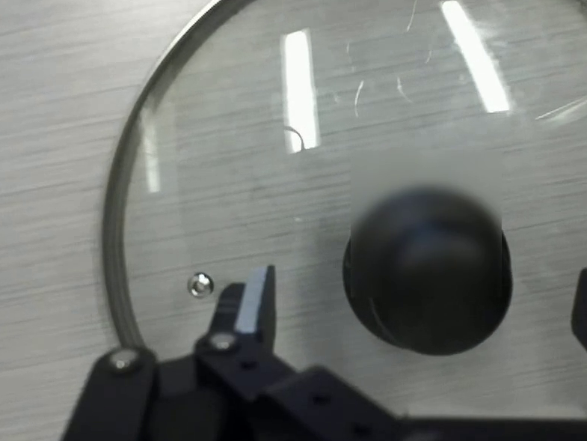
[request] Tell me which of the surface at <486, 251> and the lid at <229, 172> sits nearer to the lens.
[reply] the surface at <486, 251>
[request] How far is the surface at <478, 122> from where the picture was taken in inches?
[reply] roughly 8.5 inches
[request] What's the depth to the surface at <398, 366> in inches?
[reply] roughly 9.2 inches
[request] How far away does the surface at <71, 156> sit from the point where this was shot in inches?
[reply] roughly 8.8 inches
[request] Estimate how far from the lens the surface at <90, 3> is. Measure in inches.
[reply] roughly 8.5 inches
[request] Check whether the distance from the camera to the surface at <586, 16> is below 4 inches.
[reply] no
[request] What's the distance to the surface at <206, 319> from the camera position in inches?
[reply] roughly 9.2 inches
